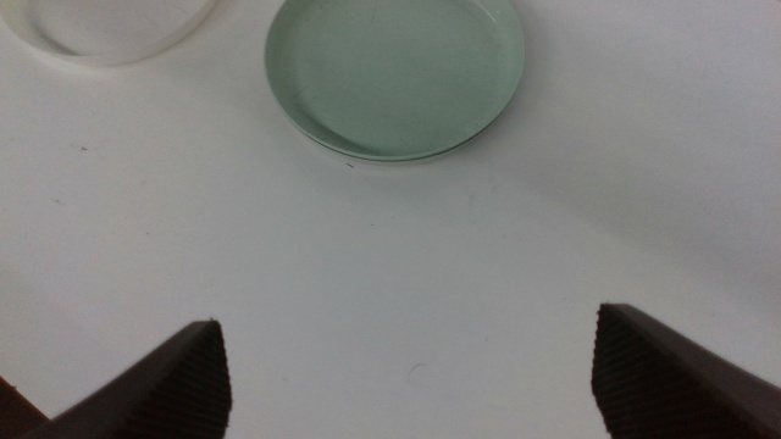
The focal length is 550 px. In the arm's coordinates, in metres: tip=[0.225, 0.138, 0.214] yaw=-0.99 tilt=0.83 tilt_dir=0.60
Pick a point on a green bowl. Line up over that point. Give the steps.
Green bowl: at (397, 67)
Spot straight below the gripper: below the image
Error right in the image ≈ -0.006 m
Error up in the image ≈ 0.267 m
Image right, in the arm's axes = (cos(yaw), sin(yaw)) = (cos(-0.99), sin(-0.99)) = (0.549, -0.836)
Image up, in the arm's axes = (-sin(yaw), cos(yaw)) = (0.836, 0.549)
Move = error right × image right + error up × image up = -0.006 × (0.549, -0.836) + 0.267 × (0.836, 0.549) = (0.220, 0.152) m
New position = tip + move = (0.225, 0.138) + (0.220, 0.152) = (0.445, 0.290) m
Distance to move = √(0.220² + 0.152²) = 0.267 m
Already lined up (within 0.02 m)? 0.267 ≥ 0.02, so no
